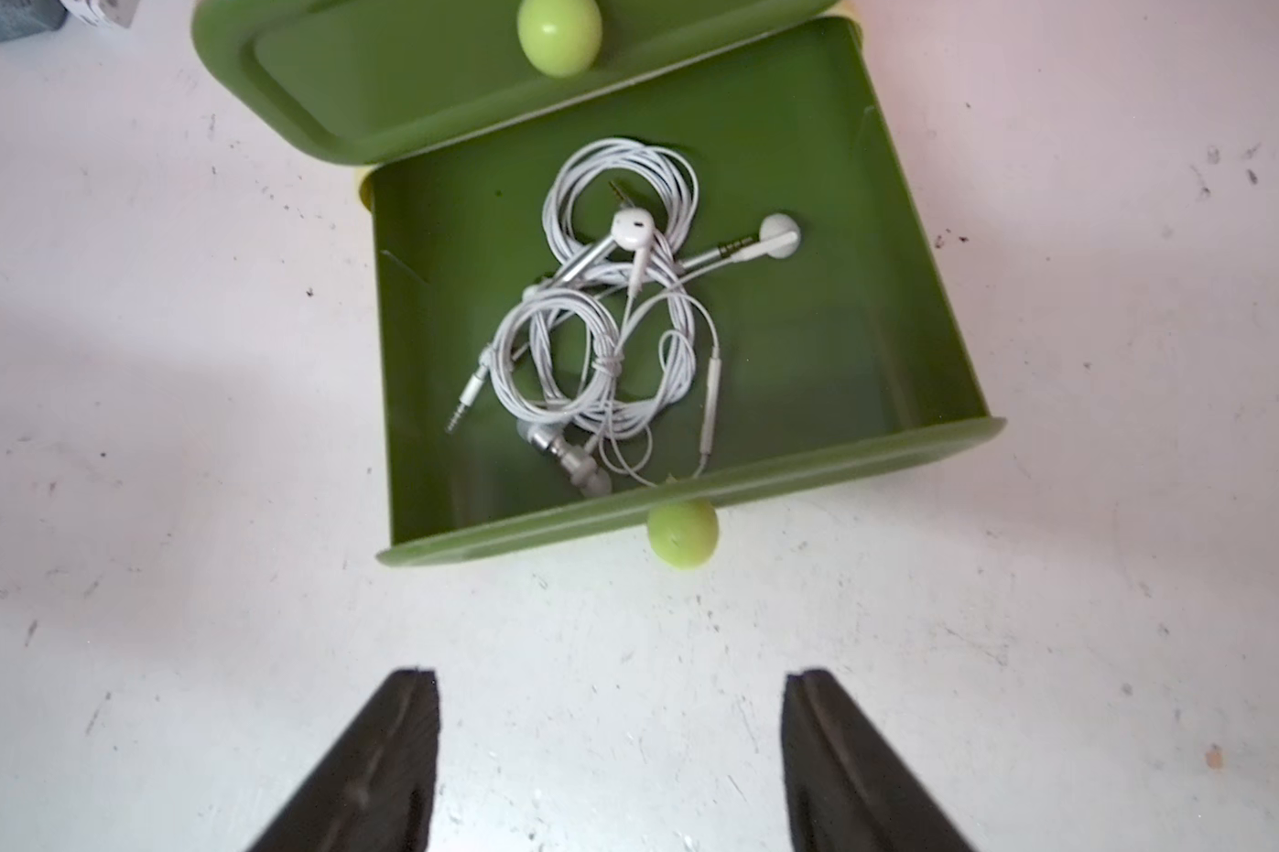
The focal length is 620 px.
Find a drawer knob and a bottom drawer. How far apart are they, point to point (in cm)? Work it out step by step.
Drawer knob: pixel (556, 12), depth ≈ 17.1 cm
Bottom drawer: pixel (849, 393), depth ≈ 24.3 cm
Offset across the image ≈ 14.9 cm
Depth offset = 24.3 - 17.1 = 7.2 cm
Total distance = √(offset across the image² + depth offset²) = √(14.9² + 7.2²) = 16.5 cm
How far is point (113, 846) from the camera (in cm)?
25.4
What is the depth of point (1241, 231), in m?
0.233
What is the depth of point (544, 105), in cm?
21.4
